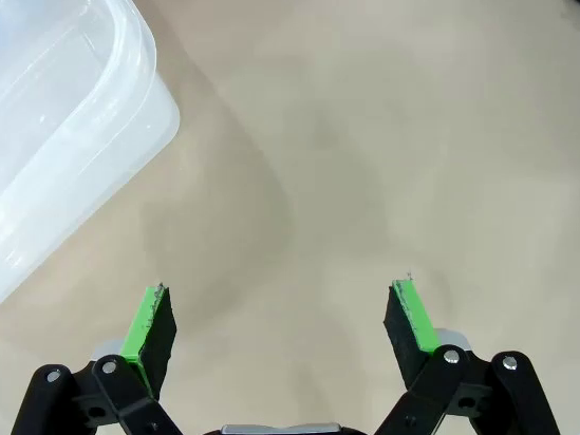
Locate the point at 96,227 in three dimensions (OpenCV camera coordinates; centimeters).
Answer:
(-14.2, 0.7, 25.6)

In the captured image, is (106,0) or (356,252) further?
(356,252)

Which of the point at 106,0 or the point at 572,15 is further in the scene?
the point at 572,15

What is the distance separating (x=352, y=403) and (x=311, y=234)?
4.66 inches

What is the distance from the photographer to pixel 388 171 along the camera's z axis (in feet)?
0.787

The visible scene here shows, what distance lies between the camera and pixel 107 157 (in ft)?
0.594

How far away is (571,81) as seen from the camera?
0.229 metres

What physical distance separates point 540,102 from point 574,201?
76mm

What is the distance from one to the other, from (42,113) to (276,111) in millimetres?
185

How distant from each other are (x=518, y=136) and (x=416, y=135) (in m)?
0.077

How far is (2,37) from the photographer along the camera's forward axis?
23.2 cm

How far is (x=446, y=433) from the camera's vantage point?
0.228m

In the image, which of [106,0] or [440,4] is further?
[440,4]

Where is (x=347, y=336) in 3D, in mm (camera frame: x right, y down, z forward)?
(37, 77, 238)

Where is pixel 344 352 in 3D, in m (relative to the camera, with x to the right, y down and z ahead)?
(0.036, 0.088, 0.238)

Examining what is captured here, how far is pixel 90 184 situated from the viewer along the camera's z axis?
0.646 feet

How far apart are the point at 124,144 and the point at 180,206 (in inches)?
2.98

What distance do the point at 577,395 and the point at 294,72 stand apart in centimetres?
33.1

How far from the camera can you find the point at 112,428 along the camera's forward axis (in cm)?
25.0

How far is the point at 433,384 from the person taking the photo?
0.286 ft

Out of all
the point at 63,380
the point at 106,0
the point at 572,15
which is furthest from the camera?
the point at 572,15

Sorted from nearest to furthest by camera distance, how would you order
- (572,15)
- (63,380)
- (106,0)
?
(63,380), (106,0), (572,15)

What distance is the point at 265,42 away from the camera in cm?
25.0
